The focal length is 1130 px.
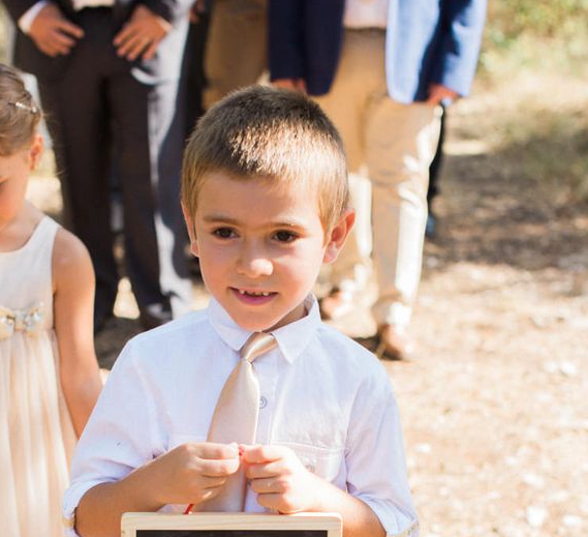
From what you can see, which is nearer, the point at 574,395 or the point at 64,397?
the point at 64,397

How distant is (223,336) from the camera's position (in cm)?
171

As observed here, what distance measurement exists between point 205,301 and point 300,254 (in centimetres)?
352

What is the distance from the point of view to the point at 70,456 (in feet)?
8.27

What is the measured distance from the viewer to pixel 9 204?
7.85ft

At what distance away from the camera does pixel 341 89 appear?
4.50m

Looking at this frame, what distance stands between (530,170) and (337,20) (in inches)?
137

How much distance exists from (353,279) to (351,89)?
93cm

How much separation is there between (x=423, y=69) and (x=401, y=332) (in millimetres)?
1064

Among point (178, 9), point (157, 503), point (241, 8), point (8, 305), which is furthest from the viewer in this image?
point (241, 8)

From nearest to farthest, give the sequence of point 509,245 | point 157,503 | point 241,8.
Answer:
point 157,503 → point 241,8 → point 509,245

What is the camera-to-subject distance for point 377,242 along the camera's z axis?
457 cm

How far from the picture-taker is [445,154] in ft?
26.7

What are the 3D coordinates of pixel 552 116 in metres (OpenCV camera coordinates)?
(1.89, -1.11, 8.29)

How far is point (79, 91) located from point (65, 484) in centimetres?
202

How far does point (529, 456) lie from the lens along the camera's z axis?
394 cm

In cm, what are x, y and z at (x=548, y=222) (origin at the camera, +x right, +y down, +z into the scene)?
(150, -27, 667)

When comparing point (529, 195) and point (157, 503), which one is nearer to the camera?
point (157, 503)

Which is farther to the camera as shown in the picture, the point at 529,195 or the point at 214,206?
the point at 529,195

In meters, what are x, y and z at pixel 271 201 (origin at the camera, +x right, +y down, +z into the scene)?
(-0.03, -0.10, 1.62)

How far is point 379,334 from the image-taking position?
4687mm

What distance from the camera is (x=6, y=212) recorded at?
2.39 meters

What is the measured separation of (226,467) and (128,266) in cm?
301
